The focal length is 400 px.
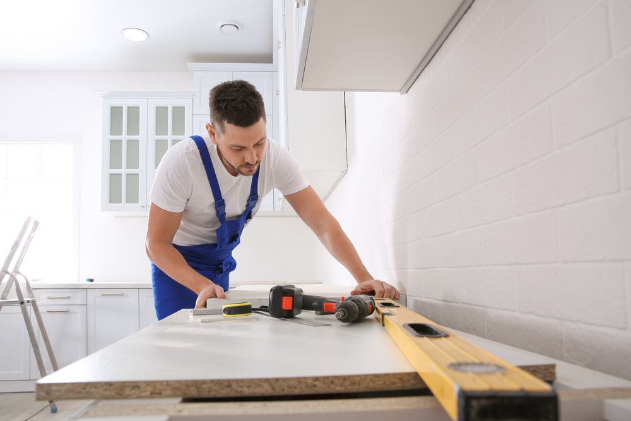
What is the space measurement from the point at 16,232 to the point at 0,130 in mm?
1026

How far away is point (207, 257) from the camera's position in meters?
1.79

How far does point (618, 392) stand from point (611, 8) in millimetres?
488

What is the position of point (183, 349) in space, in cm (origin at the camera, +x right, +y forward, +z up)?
(-20, 61, -21)

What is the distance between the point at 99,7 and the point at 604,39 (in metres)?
3.66

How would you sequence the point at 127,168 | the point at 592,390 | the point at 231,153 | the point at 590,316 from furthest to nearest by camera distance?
1. the point at 127,168
2. the point at 231,153
3. the point at 590,316
4. the point at 592,390

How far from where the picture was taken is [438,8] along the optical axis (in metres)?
0.95

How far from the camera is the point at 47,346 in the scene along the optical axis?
3029mm

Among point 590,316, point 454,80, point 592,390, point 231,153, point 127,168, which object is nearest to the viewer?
point 592,390

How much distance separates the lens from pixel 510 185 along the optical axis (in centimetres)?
78

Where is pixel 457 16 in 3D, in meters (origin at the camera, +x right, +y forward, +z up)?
(0.35, 0.99, 0.47)

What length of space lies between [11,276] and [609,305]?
3574mm

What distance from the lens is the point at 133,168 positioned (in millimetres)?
3666

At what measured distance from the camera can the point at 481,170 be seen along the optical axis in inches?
35.3

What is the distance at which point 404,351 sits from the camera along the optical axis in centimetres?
55

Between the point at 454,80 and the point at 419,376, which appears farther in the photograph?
the point at 454,80

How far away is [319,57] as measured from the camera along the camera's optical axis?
1.18 metres

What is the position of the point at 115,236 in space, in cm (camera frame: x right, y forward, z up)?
(-196, 395, -25)

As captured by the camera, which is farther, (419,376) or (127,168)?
(127,168)

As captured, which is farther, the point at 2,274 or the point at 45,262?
the point at 45,262

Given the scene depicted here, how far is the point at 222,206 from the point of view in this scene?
5.18ft

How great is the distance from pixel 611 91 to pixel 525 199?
0.24m

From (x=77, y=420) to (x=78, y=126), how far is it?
173 inches
